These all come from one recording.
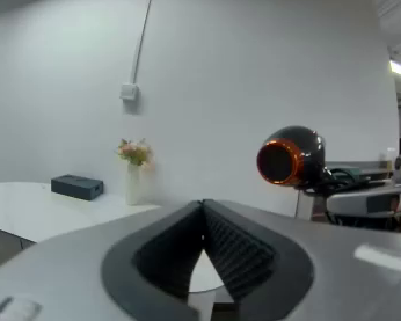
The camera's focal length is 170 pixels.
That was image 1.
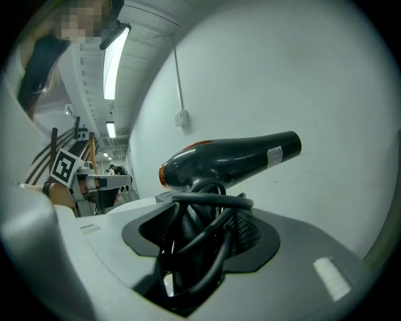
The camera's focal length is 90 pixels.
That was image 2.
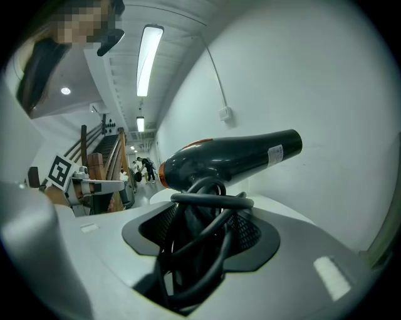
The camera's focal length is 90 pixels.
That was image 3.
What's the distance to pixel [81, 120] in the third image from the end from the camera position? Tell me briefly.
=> 35.0 inches.
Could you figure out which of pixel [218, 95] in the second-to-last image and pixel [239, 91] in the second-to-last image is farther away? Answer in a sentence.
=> Pixel [218, 95] in the second-to-last image is farther.
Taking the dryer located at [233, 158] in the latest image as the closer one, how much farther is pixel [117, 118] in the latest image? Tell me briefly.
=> 77.7 inches behind.
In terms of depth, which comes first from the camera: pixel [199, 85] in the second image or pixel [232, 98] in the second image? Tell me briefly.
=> Should be pixel [232, 98] in the second image.
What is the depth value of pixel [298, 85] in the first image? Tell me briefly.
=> 34.0 inches, roughly.
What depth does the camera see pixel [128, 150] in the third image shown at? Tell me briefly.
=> 139.8 inches from the camera.
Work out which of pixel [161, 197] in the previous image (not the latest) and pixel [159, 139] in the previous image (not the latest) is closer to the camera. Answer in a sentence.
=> Pixel [161, 197] in the previous image (not the latest) is nearer.
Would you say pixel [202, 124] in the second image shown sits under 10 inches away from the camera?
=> No
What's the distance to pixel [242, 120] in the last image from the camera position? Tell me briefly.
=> Estimated at 22.9 inches.
